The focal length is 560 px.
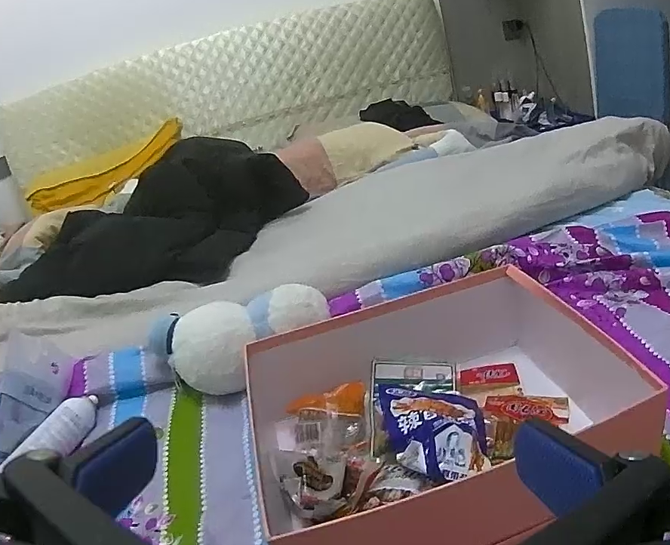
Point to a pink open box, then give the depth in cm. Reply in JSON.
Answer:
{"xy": [616, 426], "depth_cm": 38.8}

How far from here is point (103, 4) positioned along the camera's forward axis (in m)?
1.91

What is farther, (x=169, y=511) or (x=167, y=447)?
(x=167, y=447)

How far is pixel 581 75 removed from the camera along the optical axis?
6.509ft

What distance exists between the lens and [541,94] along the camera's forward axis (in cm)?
225.9

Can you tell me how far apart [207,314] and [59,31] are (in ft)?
5.85

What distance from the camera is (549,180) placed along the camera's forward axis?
1.04 metres

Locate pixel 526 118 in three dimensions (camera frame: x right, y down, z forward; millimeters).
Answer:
(758, -614, 2083)

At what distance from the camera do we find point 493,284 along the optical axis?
66.9 cm

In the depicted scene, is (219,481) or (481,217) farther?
(481,217)

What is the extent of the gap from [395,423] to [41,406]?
50.2 centimetres

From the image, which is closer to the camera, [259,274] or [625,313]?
[625,313]

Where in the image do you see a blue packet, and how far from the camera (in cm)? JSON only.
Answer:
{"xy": [431, 430], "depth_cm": 50.5}

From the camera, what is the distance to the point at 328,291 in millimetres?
896

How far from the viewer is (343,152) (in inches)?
57.76

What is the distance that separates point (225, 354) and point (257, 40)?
163.9 centimetres

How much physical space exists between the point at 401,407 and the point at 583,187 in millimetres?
706

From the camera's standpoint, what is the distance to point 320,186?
55.86 inches

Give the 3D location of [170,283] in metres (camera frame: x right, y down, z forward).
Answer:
(-0.302, 0.019, 1.004)
